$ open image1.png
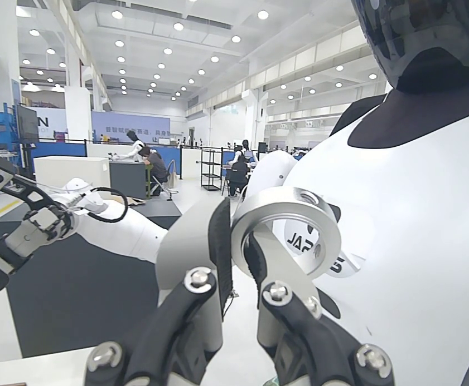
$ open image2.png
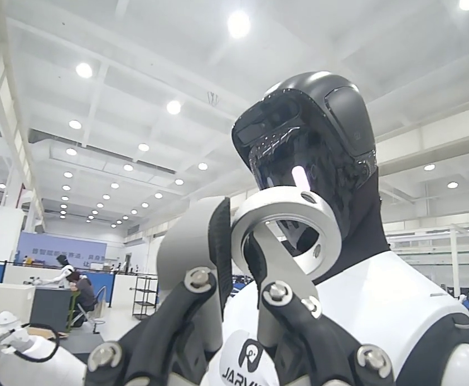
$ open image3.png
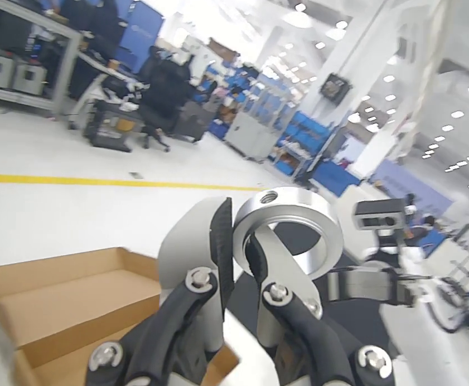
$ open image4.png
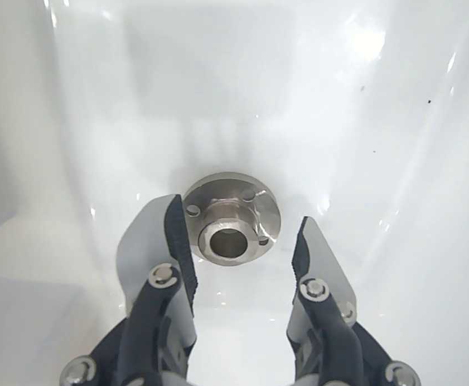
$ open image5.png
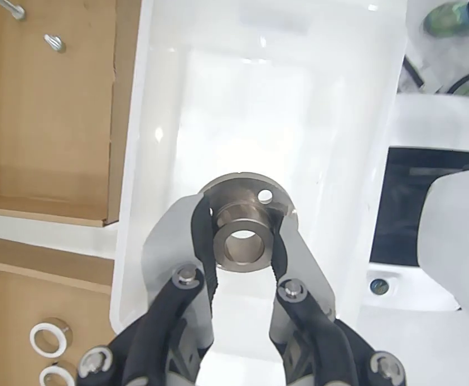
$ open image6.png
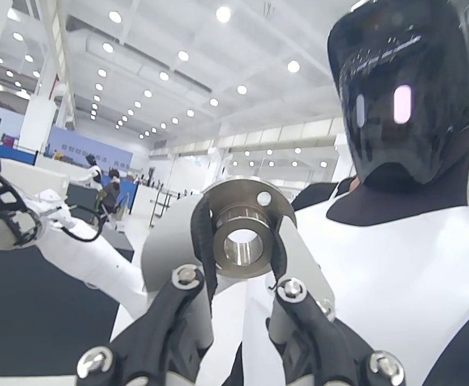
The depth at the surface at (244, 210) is thirteen centimetres.
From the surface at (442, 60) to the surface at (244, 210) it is twenty-eight centimetres.
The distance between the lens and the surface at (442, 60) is twenty-six centimetres.
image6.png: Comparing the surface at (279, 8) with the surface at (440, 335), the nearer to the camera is the surface at (440, 335).
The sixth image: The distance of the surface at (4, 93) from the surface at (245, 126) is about six hundred five centimetres.
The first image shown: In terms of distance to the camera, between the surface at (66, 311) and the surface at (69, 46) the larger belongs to the surface at (69, 46).
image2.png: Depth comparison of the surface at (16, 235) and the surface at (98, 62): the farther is the surface at (16, 235).
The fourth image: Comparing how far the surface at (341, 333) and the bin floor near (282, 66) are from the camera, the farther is the bin floor near (282, 66).
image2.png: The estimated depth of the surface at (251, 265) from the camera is twelve centimetres.
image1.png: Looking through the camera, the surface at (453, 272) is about fifteen centimetres away.
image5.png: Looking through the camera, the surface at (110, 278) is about twenty-seven centimetres away.
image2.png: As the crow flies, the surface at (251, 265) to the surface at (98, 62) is five hundred seventy-three centimetres.
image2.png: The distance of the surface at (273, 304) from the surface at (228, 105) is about five hundred sixty-four centimetres.
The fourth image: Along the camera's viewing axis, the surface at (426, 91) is twelve centimetres out.
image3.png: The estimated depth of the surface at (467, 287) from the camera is four hundred eighty-nine centimetres.
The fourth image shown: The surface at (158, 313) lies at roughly eight centimetres from the camera.
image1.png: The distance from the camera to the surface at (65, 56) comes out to six hundred eighty-six centimetres.
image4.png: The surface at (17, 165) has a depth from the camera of fourteen centimetres.
